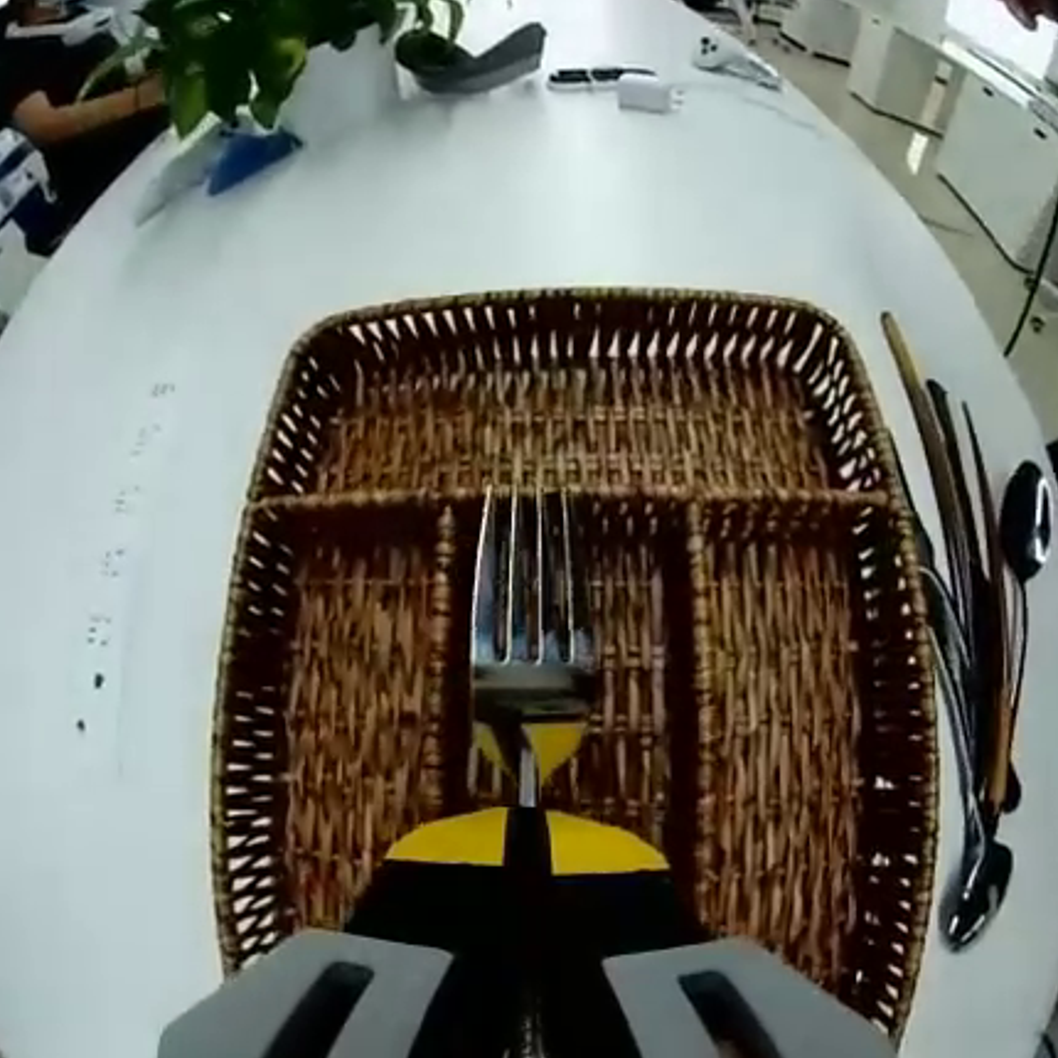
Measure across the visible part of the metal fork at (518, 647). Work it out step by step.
Physical size ≈ 2.8 cm
Edges: (471, 647), (591, 647)
Size in the image = 591 - 471 = 120 px
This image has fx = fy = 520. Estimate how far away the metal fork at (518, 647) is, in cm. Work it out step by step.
Depth = focal length · physical size / size in the image = 520 · 2.8 / 120 = 12.1 cm
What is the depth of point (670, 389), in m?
0.231
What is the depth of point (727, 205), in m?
0.288
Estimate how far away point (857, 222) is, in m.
0.278
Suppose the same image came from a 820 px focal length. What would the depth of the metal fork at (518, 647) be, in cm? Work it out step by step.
Depth = focal length · physical size / size in the image = 820 · 2.8 / 120 = 19.1 cm
